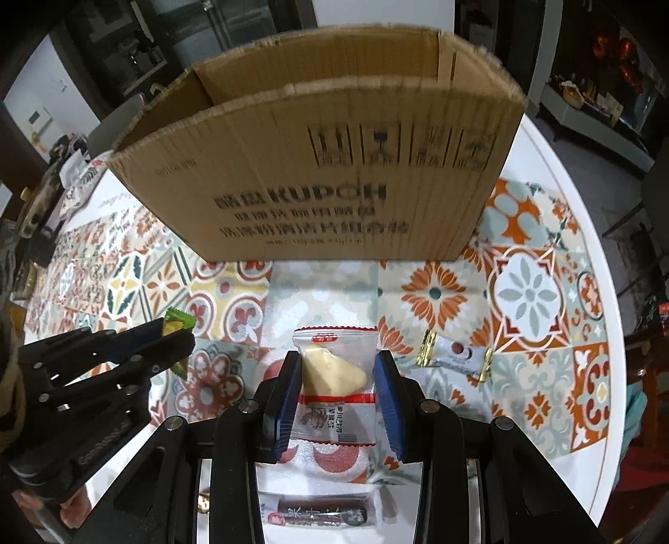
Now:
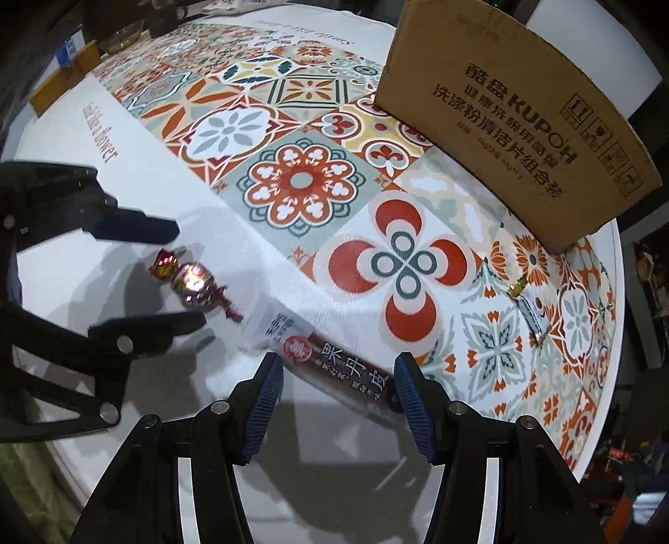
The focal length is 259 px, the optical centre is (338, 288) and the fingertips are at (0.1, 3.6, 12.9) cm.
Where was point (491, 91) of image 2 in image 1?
[252, 205]
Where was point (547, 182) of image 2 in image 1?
[385, 227]
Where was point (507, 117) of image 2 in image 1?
[288, 211]
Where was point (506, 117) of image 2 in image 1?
[287, 212]
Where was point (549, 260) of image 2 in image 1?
[457, 269]
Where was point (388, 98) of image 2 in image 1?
[210, 254]
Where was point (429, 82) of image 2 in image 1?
[213, 232]
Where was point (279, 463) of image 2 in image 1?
out of view
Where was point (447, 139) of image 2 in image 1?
[276, 253]
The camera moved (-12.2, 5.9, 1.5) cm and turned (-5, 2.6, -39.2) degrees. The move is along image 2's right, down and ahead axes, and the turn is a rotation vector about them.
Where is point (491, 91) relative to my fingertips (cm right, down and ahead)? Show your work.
Match in image 1: (252, 205)
Lens distortion: too large to triangulate
Depth: about 12.2 cm
Right of the camera: about 11.2 cm
Down from the camera: about -14.4 cm
From the fingertips = (right, down, depth) - fingertips = (11.2, -14.4, 12.2) - (0.1, 3.6, 12.9) = (11.1, -18.0, -0.7) cm
Between the fingers? no
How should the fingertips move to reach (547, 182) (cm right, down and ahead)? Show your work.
Match in image 1: (385, 227)
Lens distortion: too large to triangulate
Depth: about 14.3 cm
Right of the camera: about 16.8 cm
Down from the camera: about -8.5 cm
From the fingertips = (right, down, depth) - fingertips = (16.8, -8.5, 14.3) - (0.1, 3.6, 12.9) = (16.7, -12.1, 1.4) cm
Between the fingers? no
